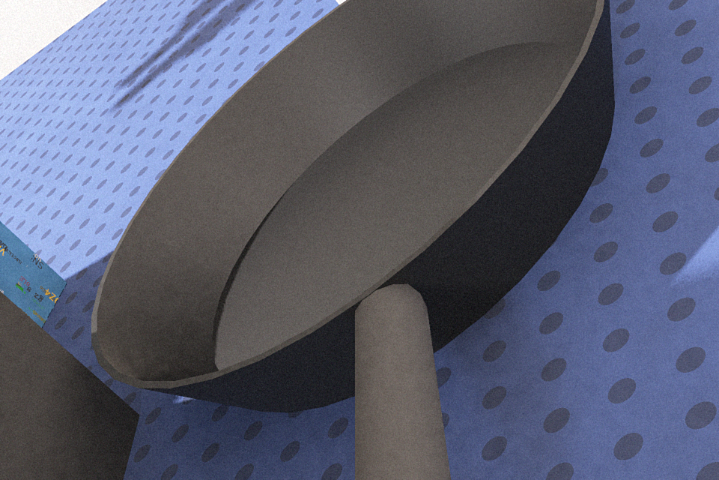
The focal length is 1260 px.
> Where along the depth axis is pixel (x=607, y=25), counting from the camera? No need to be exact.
The depth is 42 cm.
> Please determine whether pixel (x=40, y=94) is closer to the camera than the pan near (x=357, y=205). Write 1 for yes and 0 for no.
0
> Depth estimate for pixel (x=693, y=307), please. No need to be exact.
Maybe 34 cm.
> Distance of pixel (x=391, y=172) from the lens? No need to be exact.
The depth is 52 cm.
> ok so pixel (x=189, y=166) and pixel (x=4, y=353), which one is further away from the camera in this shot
Pixel (x=189, y=166) is further.
